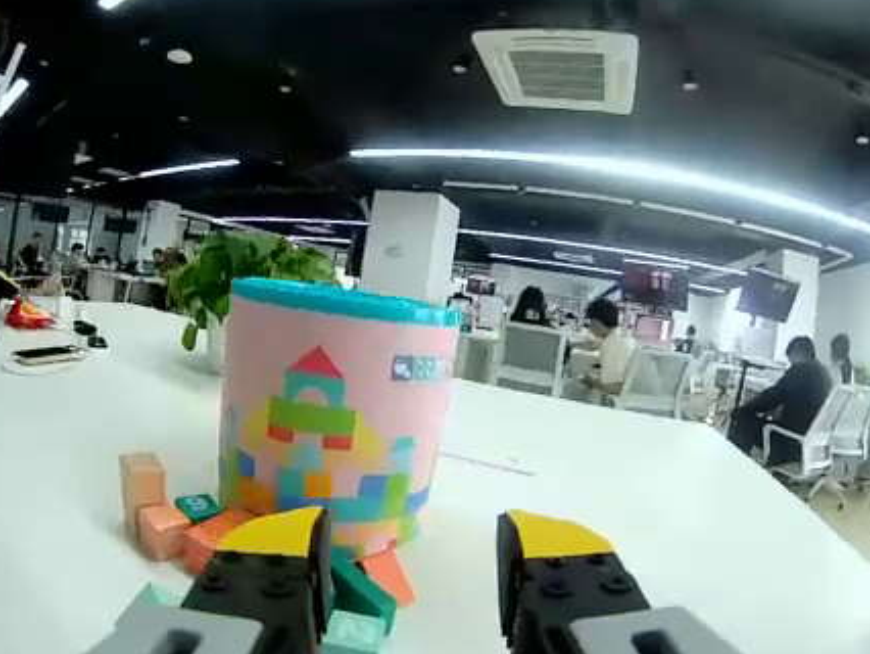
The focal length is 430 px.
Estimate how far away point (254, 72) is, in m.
3.083
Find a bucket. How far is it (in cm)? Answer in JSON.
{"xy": [333, 372], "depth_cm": 27.9}
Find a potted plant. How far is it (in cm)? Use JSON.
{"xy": [229, 256], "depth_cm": 71.3}
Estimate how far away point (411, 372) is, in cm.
29.9
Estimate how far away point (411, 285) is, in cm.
579.4
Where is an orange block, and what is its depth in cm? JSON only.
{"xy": [384, 567], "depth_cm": 25.7}
